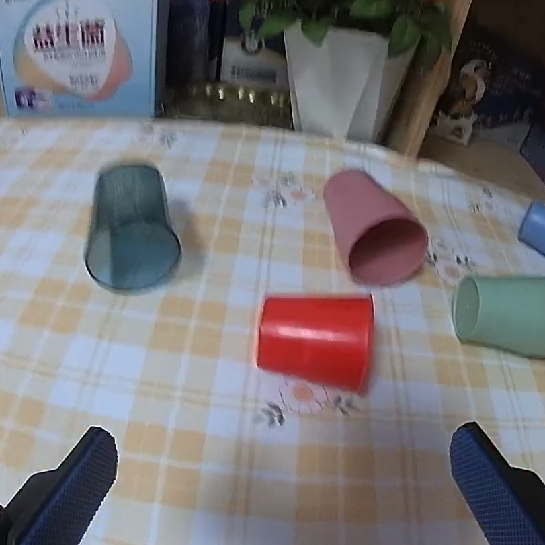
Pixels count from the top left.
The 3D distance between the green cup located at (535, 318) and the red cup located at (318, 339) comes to 7.3 inches.
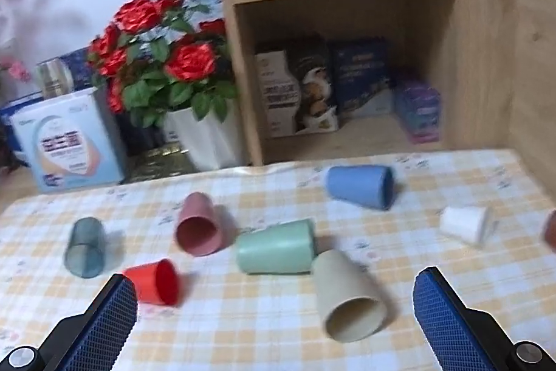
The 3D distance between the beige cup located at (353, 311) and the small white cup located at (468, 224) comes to 8.2 inches.
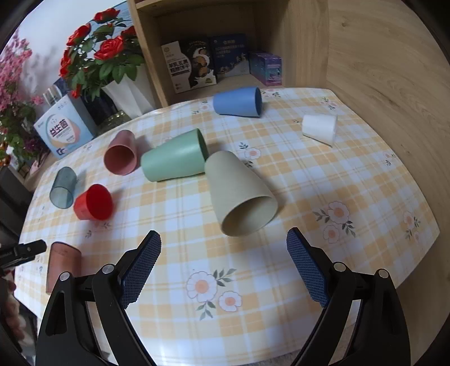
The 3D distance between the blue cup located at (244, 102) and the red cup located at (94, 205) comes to 14.1 inches.
